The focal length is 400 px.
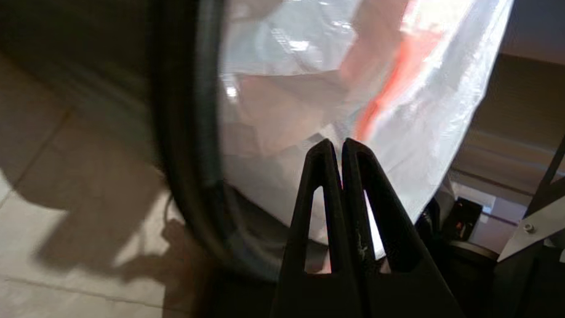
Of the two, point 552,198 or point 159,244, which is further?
point 159,244

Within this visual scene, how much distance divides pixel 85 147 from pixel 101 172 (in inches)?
1.29

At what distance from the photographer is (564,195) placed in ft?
1.339

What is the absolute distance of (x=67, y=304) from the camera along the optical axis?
412mm

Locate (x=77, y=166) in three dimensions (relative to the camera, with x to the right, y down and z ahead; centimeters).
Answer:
(-18.5, 0.7, 37.0)

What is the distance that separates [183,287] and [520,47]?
1.251 meters

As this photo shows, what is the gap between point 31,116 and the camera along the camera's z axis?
0.325 metres

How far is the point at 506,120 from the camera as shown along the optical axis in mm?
1199

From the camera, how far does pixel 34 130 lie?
33.0cm

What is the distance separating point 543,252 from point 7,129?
496mm

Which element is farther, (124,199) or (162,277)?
(162,277)

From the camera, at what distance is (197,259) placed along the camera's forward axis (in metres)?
0.564

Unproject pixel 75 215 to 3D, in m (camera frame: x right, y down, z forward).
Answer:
(-0.196, 0.054, 0.385)

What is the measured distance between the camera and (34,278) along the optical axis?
1.223ft

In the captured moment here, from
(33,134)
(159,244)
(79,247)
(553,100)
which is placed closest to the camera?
(33,134)

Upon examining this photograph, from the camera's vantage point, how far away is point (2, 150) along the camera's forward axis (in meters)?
0.316

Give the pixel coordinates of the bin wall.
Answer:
(93, 36)

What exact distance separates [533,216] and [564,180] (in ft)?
0.169
